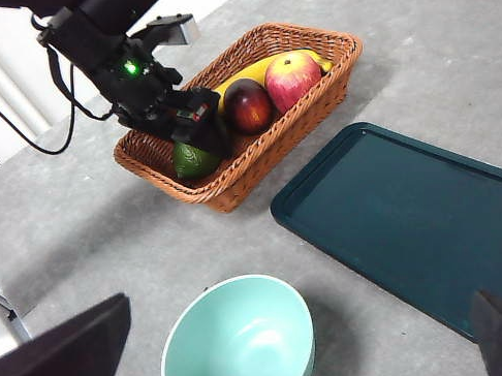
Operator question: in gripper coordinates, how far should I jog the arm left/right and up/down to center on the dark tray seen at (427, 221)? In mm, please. Right: 118 millimeters, then down: 109 millimeters
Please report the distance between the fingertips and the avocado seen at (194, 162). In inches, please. 17.0 inches
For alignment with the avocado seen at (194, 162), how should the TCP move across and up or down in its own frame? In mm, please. Left: 121 millimeters, then down: 86 millimeters
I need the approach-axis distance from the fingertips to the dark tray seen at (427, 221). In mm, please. 293 millimeters
